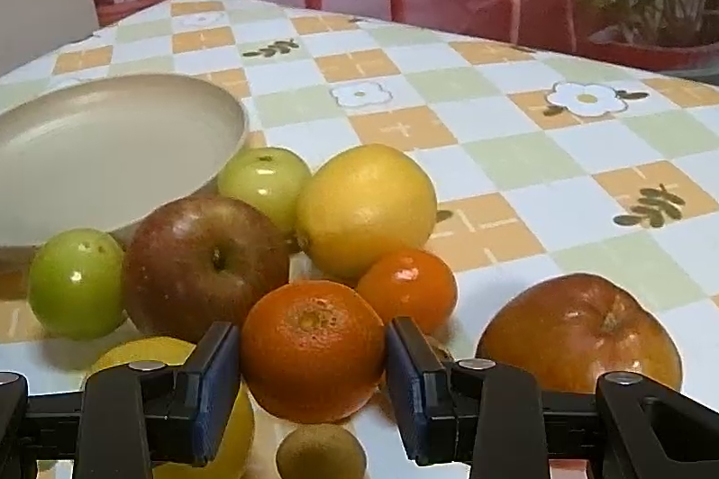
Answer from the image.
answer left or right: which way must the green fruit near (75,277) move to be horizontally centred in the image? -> right
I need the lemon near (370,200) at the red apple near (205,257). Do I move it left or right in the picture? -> left
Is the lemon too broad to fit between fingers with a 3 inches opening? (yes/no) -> no
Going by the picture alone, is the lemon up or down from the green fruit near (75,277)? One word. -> up
